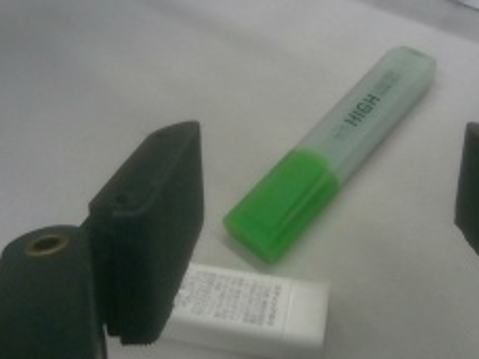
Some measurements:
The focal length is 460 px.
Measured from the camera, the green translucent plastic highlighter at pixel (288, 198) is 166 mm away.
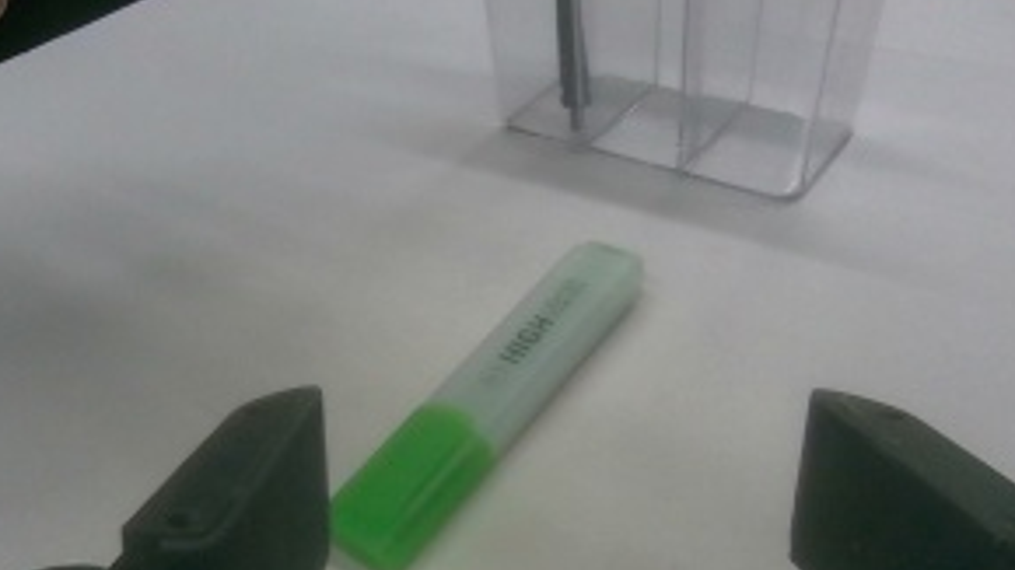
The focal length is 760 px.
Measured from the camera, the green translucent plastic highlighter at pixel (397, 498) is 177 mm away.
